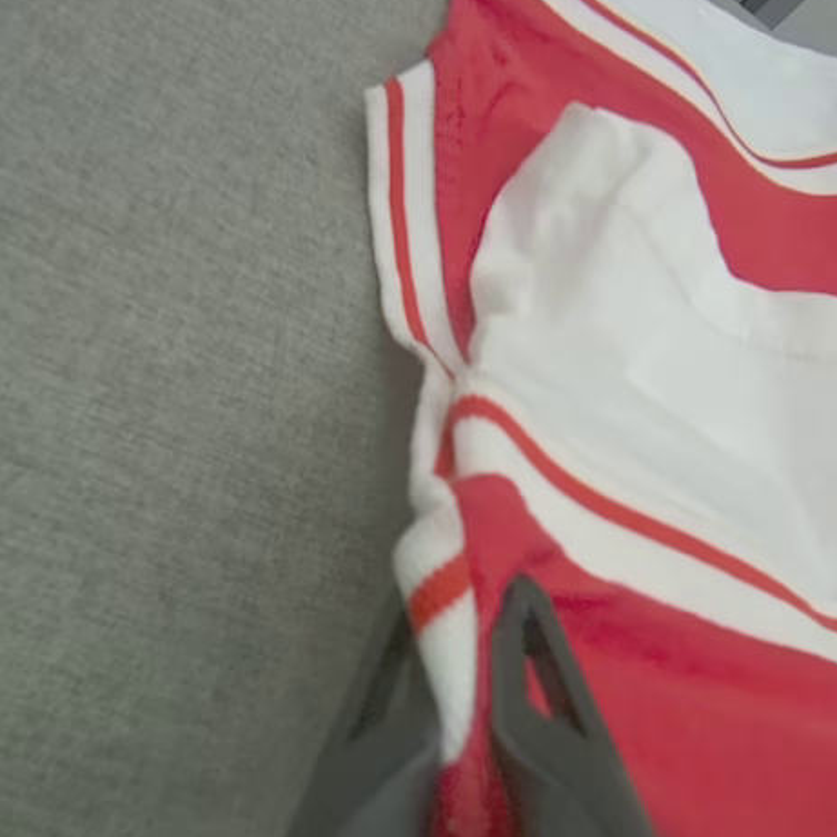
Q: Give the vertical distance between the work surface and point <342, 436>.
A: Its height is 0.0 cm.
